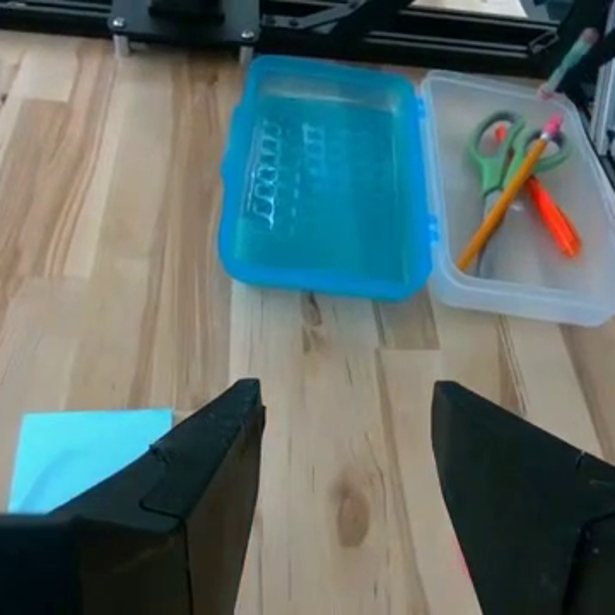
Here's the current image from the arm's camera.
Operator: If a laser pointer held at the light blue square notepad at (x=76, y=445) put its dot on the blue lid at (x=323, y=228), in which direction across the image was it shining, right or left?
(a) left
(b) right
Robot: b
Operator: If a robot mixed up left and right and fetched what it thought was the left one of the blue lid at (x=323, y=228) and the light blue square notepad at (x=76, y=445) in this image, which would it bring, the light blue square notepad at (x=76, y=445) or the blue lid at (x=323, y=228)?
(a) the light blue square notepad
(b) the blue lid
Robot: b
